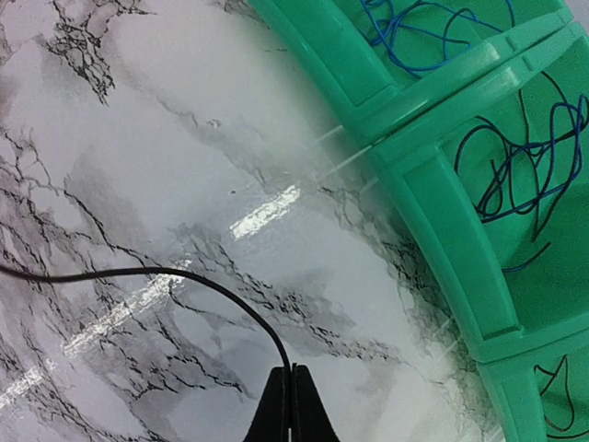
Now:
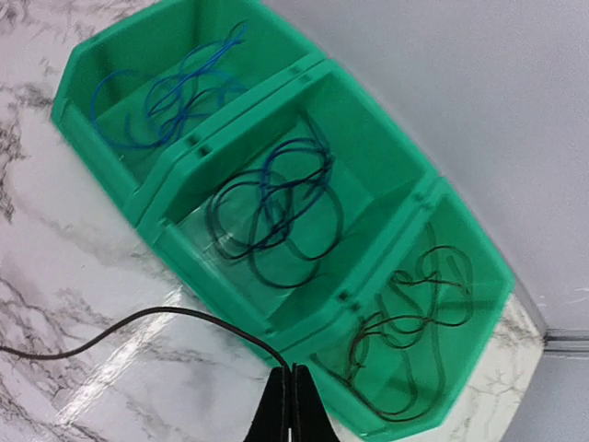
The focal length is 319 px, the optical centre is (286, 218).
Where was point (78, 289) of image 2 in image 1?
[217, 229]
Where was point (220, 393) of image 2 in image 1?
[394, 401]
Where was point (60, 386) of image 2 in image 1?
[150, 384]
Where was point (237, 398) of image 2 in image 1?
[410, 407]
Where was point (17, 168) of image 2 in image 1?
[130, 26]
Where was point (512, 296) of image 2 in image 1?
out of view
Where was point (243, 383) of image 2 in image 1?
[422, 388]
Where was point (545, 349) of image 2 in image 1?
out of view
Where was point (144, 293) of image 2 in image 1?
[330, 251]
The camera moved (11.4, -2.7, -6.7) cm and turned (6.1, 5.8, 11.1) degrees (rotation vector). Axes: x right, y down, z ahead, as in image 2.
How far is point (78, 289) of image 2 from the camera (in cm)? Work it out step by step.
Same point in image 1: (217, 229)
Lens distortion: too large to triangulate
Depth ≈ 19.8 cm
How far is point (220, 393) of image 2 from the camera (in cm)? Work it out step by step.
Same point in image 1: (394, 401)
Lens distortion: too large to triangulate
Depth ≈ 21.1 cm
